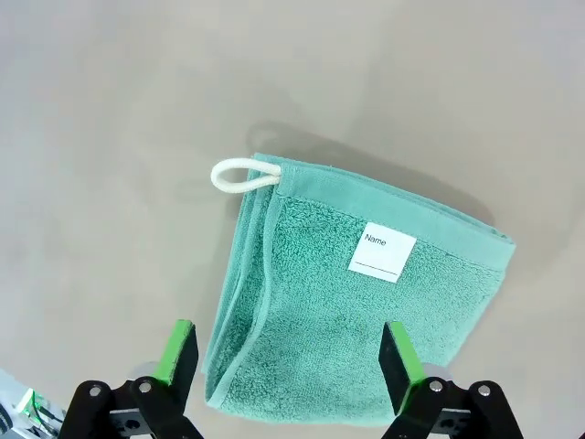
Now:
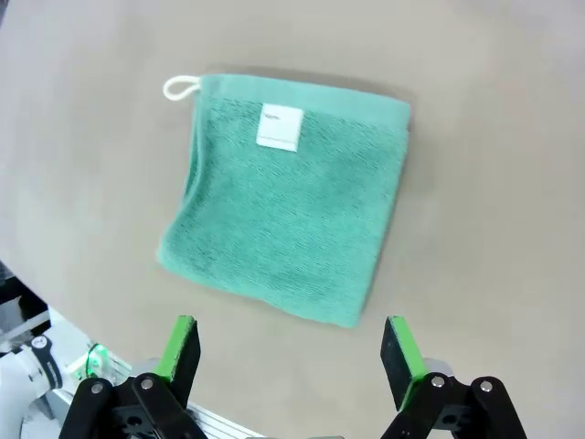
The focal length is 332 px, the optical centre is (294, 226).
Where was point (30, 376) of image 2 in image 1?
out of view
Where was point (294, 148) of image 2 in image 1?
[395, 279]
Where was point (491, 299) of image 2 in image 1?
[509, 384]
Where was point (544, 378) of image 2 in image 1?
[526, 425]
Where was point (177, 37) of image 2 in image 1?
[209, 60]
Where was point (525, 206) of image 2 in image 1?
[556, 318]
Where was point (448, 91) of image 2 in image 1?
[540, 222]
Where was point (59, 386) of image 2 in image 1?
[10, 427]
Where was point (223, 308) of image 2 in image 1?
hidden
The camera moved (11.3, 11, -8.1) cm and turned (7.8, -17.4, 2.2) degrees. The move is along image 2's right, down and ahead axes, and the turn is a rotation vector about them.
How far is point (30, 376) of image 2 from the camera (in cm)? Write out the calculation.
Same point in image 1: out of view, so can't triangulate
Depth ≈ 45.6 cm
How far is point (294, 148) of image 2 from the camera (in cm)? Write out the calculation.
Same point in image 1: (395, 279)
Lens distortion: small
Corrected for the turn = (395, 279) rotated by (-7.8, 17.4, -2.2) degrees = (531, 333)
Disparity in x = 531 - 294 = 237 px
Pixels from centre = 531 - 294 = 237 px
Depth = (focal length × move right - pixels from centre × move ahead) / disparity = (332 × 11.3 - 237 × (-8.1)) / 237 = (3751.6 - (-1919.7)) / 237 = 5671.3 / 237 = 23.9 cm
